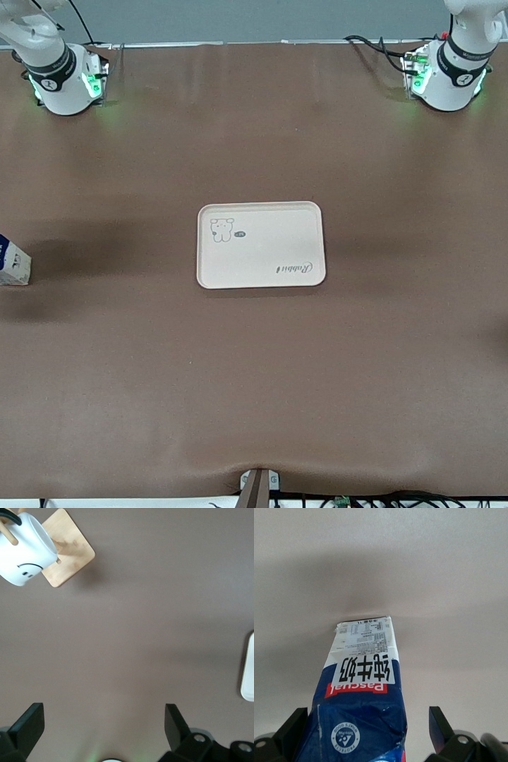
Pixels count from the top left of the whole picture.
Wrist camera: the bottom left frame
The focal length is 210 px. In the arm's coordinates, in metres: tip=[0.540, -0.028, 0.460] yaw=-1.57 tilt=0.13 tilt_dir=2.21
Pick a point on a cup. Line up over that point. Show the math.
Cup: pixel (15, 552)
Spot straight below the gripper: (130, 632)
Gap right in the image ≈ -0.155 m
Gap up in the image ≈ 0.165 m
Image right, in the arm's axes = (cos(yaw), sin(yaw)) = (cos(-1.57), sin(-1.57)) = (0.001, -1.000)
Image up, in the arm's axes = (-sin(yaw), cos(yaw)) = (1.000, 0.001)
Move = gap right × image right + gap up × image up = -0.155 × (0.001, -1.000) + 0.165 × (1.000, 0.001) = (0.165, 0.155) m
New position = tip + move = (0.540, -0.028) + (0.165, 0.155) = (0.705, 0.127) m
Distance to move = √(0.165² + 0.155²) = 0.226 m
Lined up already (within 0.02 m)? 0.226 ≥ 0.02, so no
